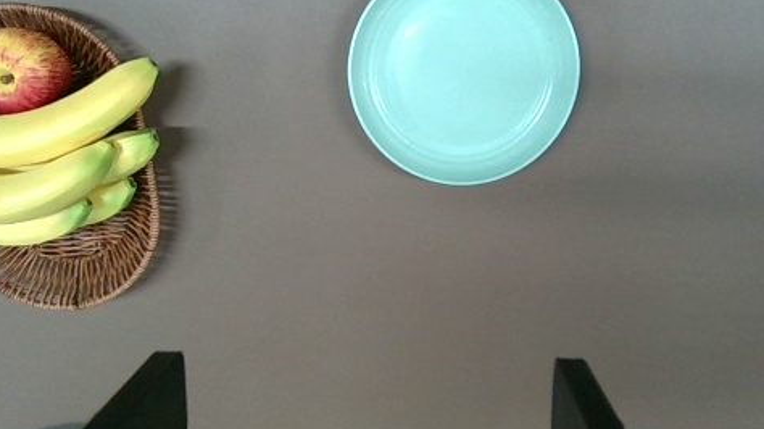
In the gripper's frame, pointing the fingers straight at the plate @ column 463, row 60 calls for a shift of 57 mm right and 113 mm up.
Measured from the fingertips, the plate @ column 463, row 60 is 418 mm away.
